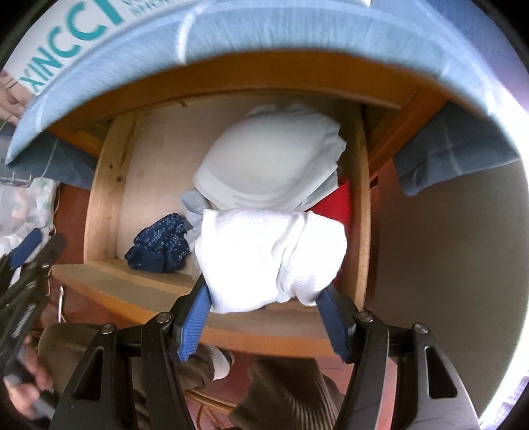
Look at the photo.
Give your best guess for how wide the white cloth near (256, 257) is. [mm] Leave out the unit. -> 45
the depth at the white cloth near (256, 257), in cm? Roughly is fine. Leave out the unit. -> 9
